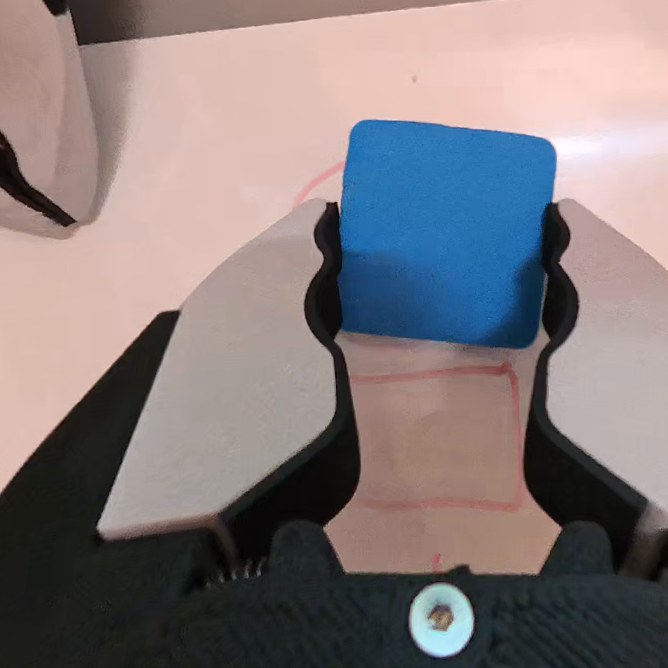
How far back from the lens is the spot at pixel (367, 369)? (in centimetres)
15.6 cm
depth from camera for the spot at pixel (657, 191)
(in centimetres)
12.9 cm
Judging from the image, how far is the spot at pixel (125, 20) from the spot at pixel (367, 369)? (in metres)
0.118 m
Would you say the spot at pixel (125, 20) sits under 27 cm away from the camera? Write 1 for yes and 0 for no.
1
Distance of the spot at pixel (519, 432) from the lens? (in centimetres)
15.0 cm
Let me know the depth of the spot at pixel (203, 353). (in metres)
0.091 m
